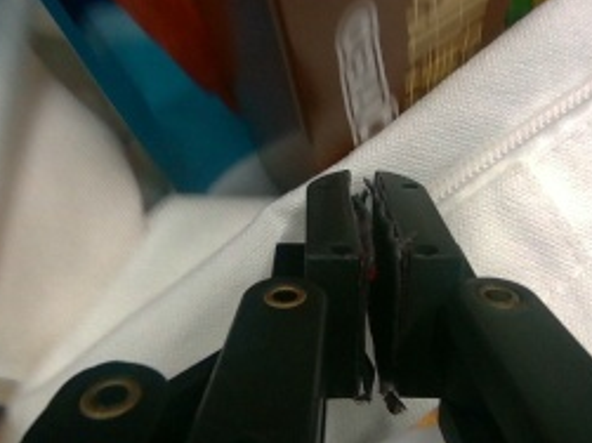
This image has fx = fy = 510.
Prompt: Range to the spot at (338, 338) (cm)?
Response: 7.9 cm from the camera.

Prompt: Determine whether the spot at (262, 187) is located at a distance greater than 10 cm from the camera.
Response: Yes

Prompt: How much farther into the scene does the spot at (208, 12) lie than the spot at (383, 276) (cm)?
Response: I'd say 3.7 cm.

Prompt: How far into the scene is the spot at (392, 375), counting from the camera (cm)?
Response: 8.0 cm from the camera.

